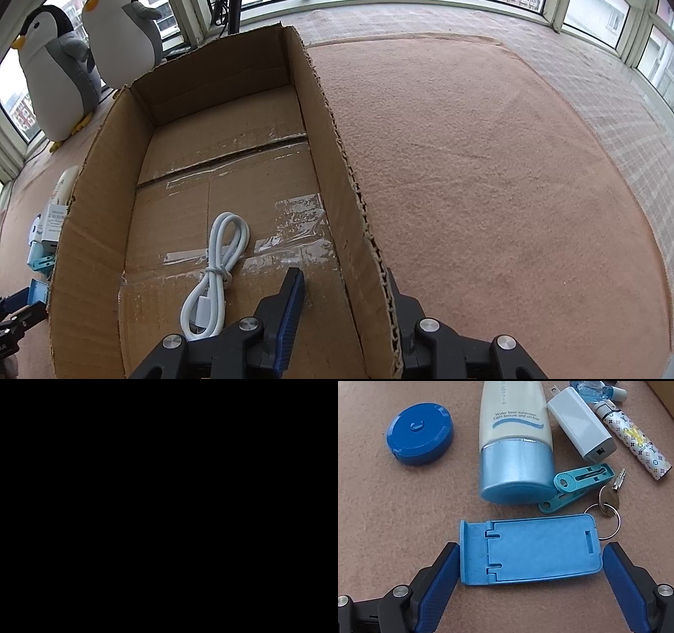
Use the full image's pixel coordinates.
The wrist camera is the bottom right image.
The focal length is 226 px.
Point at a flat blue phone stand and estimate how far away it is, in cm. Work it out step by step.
Position in the image: (532, 550)
Edges: (528, 518), (532, 582)
Size in the image = sqrt((532 - 528)^2 + (582 - 518)^2) = 64 px
Real size ≈ 3.4 cm
Distance = focal length * real size / size in the image = 226 * 3.4 / 64 = 12.0 cm
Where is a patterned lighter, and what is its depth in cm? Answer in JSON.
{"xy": [638, 443], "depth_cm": 16.0}
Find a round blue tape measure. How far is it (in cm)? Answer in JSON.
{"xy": [419, 433], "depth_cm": 13.3}
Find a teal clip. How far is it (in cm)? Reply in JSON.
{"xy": [576, 484], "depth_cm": 12.0}
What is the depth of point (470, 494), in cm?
13.4
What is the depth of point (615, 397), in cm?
18.6
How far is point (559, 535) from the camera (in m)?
0.120
